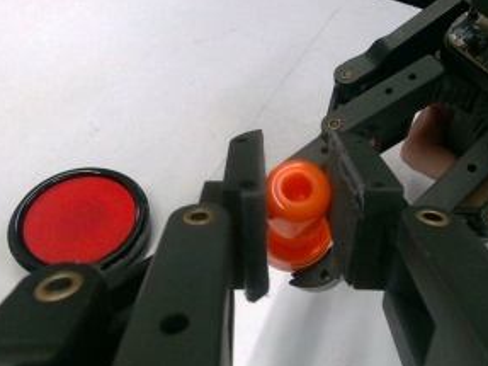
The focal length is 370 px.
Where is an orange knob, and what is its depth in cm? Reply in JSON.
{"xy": [296, 183], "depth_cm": 10.5}
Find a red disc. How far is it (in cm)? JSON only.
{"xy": [79, 223], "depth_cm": 19.1}
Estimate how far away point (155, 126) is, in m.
0.254
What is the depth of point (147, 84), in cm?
27.9
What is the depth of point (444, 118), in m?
0.176
